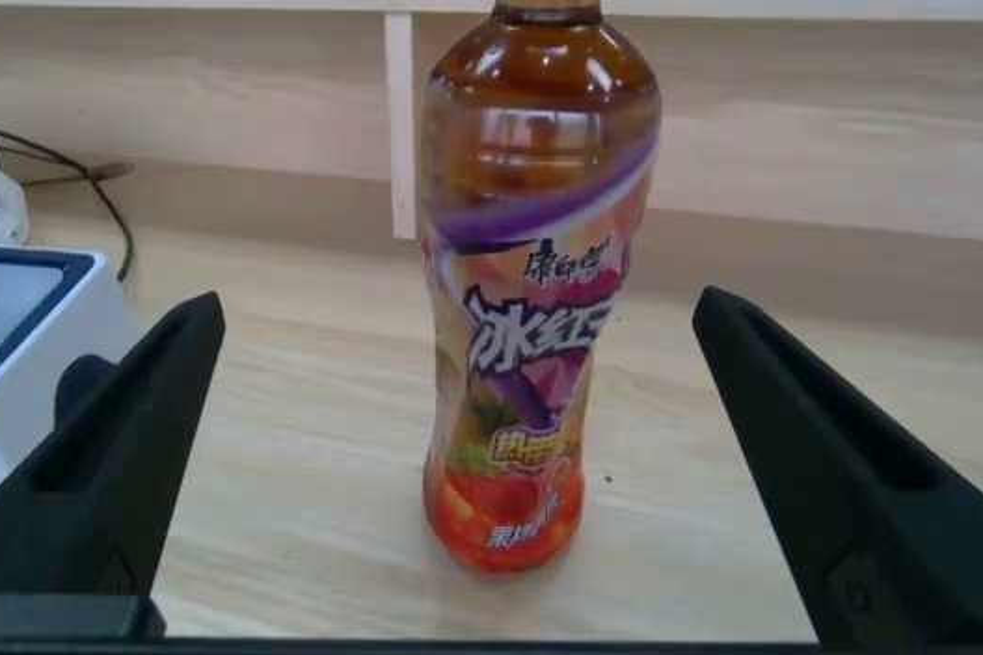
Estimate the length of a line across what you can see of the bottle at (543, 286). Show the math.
Real span ≈ 5.0 cm
Edges: (429, 282), (619, 290)
Apparent span = √((619 - 429)² + (290 - 282)²) = 190 px
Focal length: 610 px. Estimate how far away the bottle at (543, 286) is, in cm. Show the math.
Depth = focal length × real span / apparent span = 610 × 5.0 / 190 = 16.1 cm
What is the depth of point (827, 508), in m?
0.083
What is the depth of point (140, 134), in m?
0.594
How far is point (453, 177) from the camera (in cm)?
14.1
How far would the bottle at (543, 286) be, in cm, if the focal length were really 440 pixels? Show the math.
Depth = focal length × real span / apparent span = 440 × 5.0 / 190 = 11.6 cm
